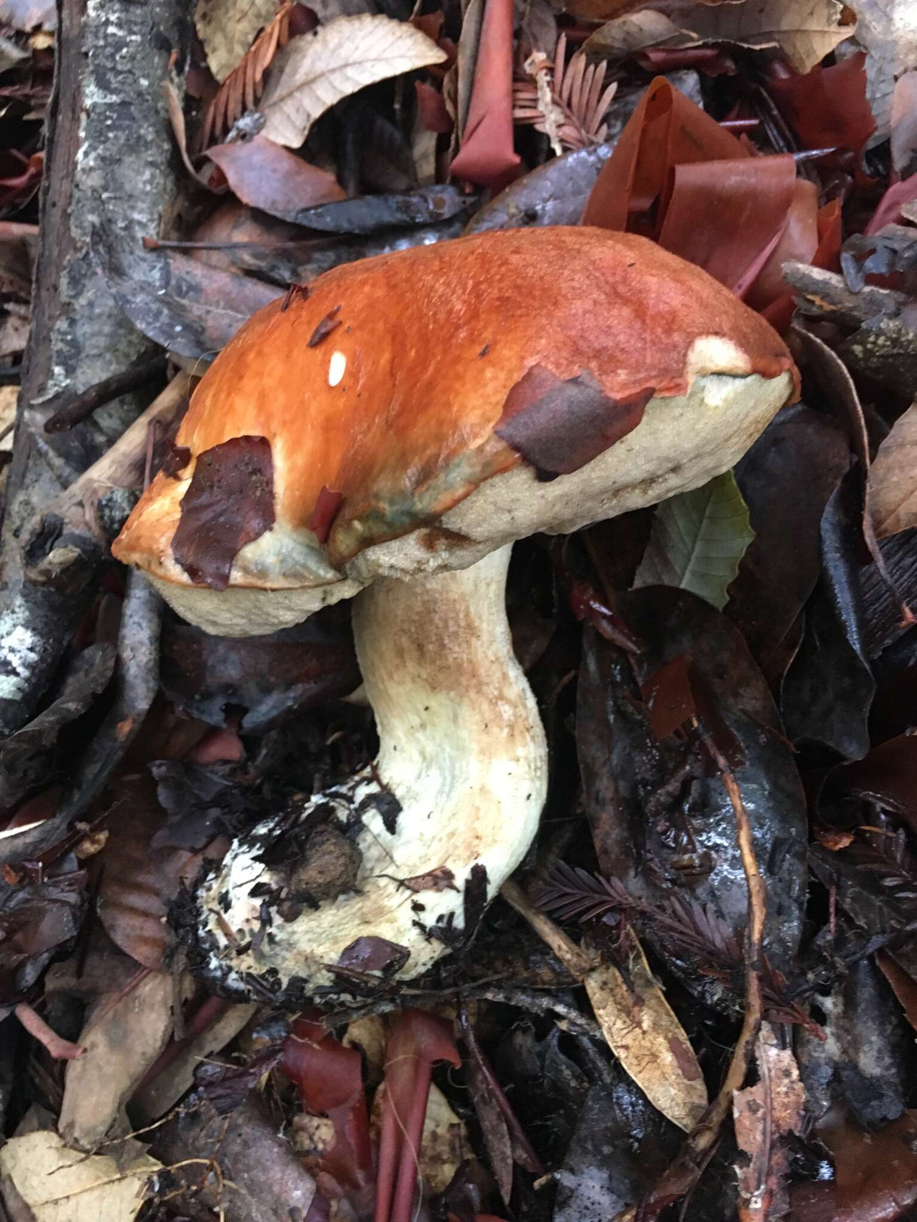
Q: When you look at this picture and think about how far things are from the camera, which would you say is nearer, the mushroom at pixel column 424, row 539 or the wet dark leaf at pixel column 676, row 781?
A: The mushroom
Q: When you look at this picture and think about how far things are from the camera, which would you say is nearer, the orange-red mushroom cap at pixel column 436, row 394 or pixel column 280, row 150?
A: The orange-red mushroom cap at pixel column 436, row 394
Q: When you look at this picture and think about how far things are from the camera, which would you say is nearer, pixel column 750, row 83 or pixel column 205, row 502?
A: Pixel column 205, row 502
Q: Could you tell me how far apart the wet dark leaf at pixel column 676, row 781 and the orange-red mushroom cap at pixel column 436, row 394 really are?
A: About 13.4 cm
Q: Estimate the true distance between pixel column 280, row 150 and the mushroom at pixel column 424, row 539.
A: About 17.5 cm
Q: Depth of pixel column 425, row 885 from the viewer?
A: About 27.4 cm
